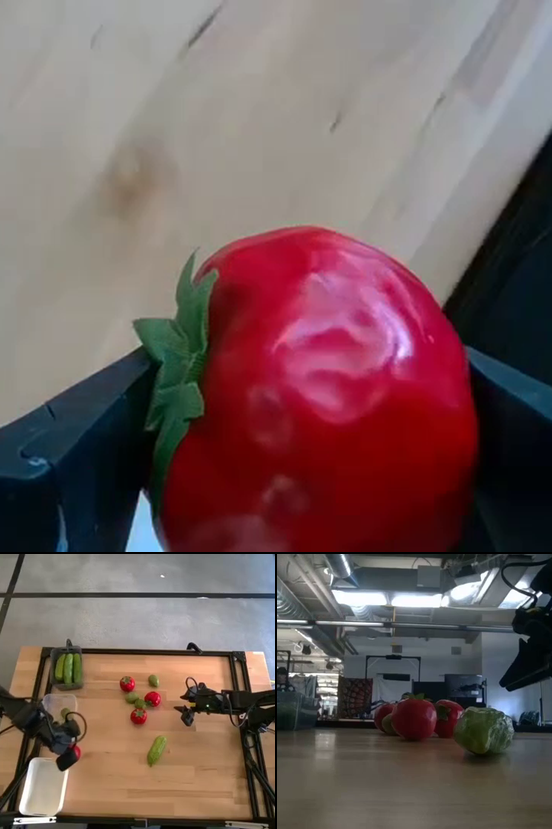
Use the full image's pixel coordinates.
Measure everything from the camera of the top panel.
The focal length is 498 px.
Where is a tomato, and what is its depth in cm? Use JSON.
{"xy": [314, 390], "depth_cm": 7.2}
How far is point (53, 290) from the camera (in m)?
0.246
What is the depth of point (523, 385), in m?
0.080
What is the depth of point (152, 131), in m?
0.245
